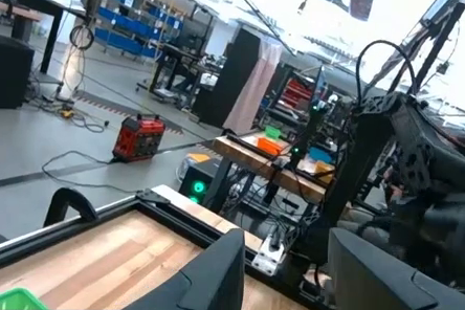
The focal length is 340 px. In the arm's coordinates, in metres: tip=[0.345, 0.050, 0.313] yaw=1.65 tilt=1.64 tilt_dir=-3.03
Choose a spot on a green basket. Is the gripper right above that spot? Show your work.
Green basket: pixel (1, 302)
Spot straight below the gripper: below the image
Offset right in the image ≈ -0.191 m
Offset up in the image ≈ 0.205 m
Image right, in the arm's axes = (cos(yaw), sin(yaw)) = (cos(1.65), sin(1.65)) = (-0.079, 0.997)
Image up, in the arm's axes = (-sin(yaw), cos(yaw)) = (-0.997, -0.079)
Move = offset right × image right + offset up × image up = -0.191 × (-0.079, 0.997) + 0.205 × (-0.997, -0.079) = (-0.189, -0.207) m
New position = tip + move = (0.345, 0.050) + (-0.189, -0.207) = (0.156, -0.157) m
Length of the move = √((-0.189)² + (-0.207)²) = 0.280 m
Lined up (within 0.02 m)? 0.280 ≥ 0.02, so no
